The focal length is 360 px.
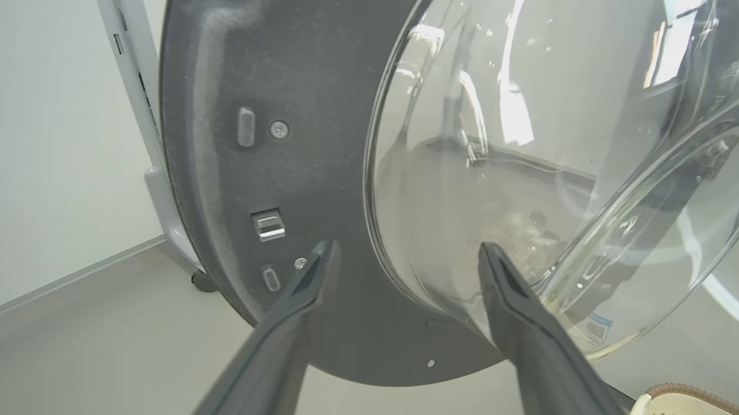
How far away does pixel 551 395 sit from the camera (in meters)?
0.063

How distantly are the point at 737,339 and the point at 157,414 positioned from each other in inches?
30.51

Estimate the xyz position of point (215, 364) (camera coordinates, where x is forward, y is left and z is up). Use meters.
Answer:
(0.613, 0.246, -0.255)

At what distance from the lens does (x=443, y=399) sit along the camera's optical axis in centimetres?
55.6

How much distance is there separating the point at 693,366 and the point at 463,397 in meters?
0.319

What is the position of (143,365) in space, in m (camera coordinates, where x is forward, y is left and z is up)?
(0.612, 0.359, -0.253)

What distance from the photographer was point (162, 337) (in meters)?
0.656

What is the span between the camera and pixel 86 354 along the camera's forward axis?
0.632 metres

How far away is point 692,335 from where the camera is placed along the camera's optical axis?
0.423 m

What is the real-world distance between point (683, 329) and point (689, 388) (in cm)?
7.2

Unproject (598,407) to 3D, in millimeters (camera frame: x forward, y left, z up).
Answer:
(57, -38, -34)

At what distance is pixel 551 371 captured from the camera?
0.065 m

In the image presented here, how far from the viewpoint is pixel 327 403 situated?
56.3 centimetres

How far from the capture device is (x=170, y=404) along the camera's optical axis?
0.561m

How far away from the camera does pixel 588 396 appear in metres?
0.059
